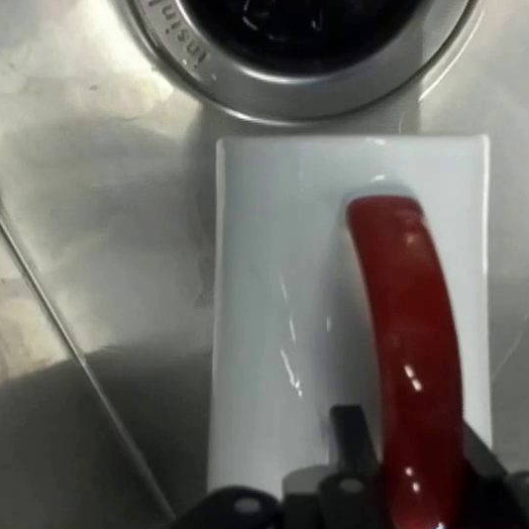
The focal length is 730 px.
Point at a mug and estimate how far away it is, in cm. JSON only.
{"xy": [302, 324], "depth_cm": 18.1}
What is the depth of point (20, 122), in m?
0.269
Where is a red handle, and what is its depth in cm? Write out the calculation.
Pixel: (412, 319)
Edges: (380, 376), (459, 366)
Span in the image = √((459 - 380)² + (376 - 366)²) = 80 px
Real span ≈ 1.5 cm
Distance = focal length × real span / span in the image = 730 × 1.5 / 80 = 13.7 cm
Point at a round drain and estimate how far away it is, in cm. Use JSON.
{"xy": [293, 59], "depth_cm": 25.6}
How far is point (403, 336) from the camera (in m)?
0.141
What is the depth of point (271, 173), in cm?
18.6
